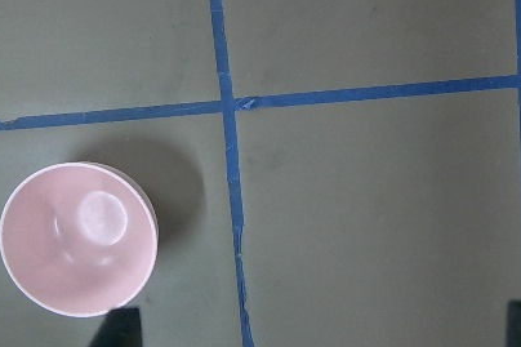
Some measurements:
How far ahead along the tool axis is the bowl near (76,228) from the TCP? A rough figure will do.
=> 13 inches
If the gripper were to line up with the bowl, would it shift left or right?
=> Left
